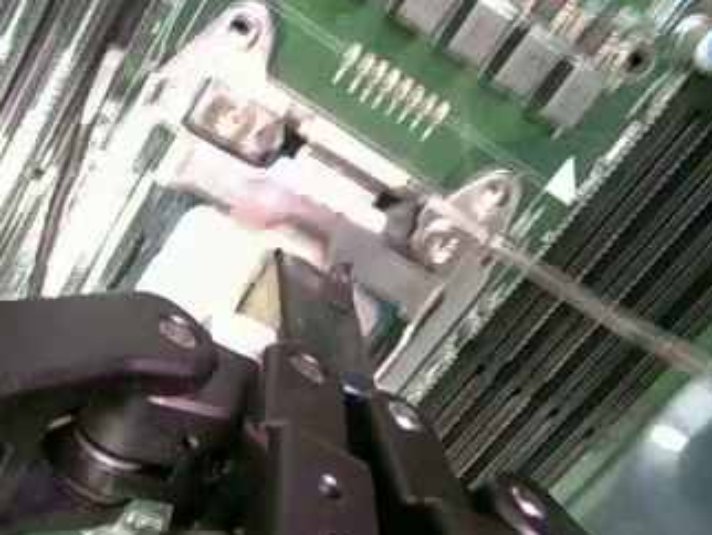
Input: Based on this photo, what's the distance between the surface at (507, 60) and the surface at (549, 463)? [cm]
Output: 8.9 centimetres
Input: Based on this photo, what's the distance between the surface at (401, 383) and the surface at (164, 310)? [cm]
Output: 8.1 centimetres
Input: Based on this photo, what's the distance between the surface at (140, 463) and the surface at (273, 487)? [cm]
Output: 2.6 centimetres
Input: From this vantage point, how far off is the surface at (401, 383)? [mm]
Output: 185 millimetres
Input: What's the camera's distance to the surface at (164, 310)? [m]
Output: 0.114 metres
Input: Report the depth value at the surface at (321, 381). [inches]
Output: 4.8 inches
